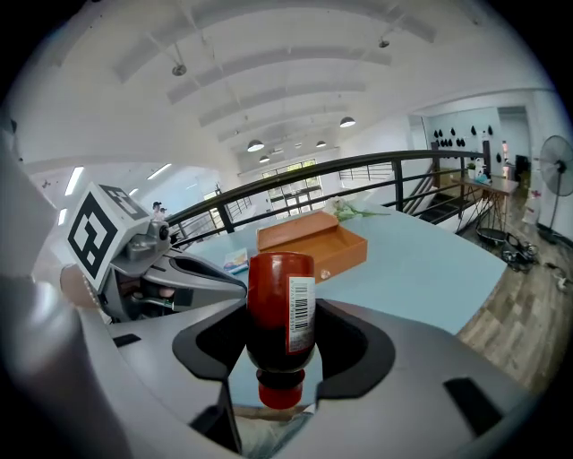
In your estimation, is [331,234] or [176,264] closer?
[176,264]

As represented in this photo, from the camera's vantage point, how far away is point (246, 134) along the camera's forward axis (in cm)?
366.9

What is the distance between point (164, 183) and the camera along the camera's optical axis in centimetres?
298.8

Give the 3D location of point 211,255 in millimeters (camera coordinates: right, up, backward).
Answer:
(-351, -107, -583)

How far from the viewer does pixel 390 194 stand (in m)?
1.038

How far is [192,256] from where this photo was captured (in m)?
0.144

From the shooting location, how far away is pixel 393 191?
1033 millimetres

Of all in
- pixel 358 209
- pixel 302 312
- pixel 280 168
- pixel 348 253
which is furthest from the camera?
pixel 280 168

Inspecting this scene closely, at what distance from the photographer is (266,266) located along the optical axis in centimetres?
9.0

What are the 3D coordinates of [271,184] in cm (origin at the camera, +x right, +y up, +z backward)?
(-9.4, 31.6, -83.6)

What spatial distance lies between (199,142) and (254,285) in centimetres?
471.7

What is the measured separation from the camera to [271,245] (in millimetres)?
367

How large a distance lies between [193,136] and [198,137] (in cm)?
17.8

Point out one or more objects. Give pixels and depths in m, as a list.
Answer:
- small red bottle [282, 324]: 0.081 m
- box [314, 241]: 0.405 m

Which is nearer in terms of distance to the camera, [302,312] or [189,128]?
[302,312]

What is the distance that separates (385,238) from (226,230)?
94.2 cm

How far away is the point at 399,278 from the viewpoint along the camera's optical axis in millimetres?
219

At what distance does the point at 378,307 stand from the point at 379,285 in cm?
5.1
